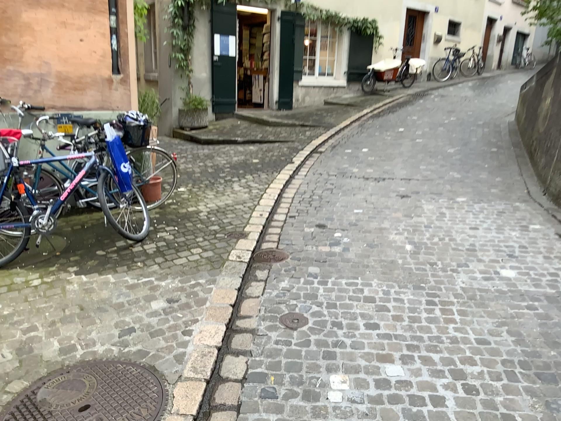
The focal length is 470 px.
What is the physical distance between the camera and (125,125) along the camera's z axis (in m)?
4.22

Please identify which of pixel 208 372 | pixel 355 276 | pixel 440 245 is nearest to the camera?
pixel 208 372

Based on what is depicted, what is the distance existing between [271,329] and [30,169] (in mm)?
2348

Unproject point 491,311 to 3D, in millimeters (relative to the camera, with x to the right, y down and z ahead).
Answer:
(1357, 635, 2941)

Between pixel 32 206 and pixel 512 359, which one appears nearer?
pixel 512 359

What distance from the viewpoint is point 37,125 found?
4152mm

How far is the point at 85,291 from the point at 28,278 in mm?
561

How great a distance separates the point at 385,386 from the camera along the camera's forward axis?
7.47ft

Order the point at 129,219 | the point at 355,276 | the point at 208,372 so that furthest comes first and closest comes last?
the point at 129,219, the point at 355,276, the point at 208,372

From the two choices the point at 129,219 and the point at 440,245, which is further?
the point at 129,219

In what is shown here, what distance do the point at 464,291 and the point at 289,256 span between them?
134 centimetres

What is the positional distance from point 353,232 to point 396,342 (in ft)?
5.69

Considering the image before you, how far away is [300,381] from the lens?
2312 millimetres

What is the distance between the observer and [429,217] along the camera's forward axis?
4.67m

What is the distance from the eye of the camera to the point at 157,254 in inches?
148

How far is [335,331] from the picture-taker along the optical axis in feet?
8.99

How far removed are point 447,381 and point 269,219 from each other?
2.57 m

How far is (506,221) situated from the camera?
14.9ft

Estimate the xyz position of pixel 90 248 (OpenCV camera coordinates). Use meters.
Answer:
(-1.58, 0.31, 3.95)

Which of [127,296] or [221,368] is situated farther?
[127,296]

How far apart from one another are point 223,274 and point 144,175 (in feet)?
5.82

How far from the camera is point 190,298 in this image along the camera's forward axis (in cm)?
304

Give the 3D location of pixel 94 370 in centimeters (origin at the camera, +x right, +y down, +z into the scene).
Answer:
(-92, 81, 236)
